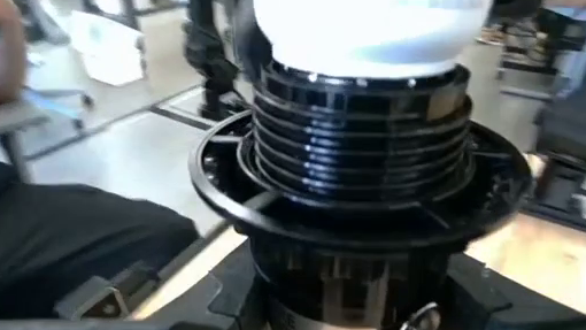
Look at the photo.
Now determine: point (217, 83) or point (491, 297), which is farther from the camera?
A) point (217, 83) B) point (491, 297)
A
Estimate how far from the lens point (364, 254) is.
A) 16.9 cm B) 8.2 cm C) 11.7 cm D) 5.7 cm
D
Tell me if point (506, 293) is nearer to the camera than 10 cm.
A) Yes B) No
A
